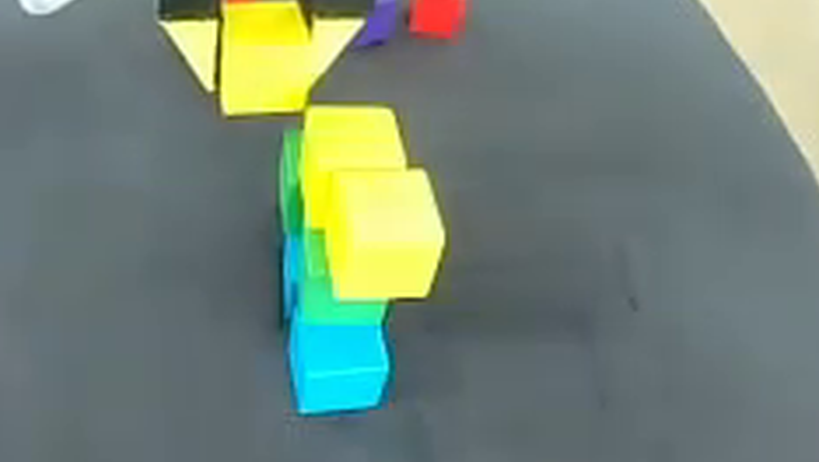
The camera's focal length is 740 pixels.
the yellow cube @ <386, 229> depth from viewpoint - 9 inches.
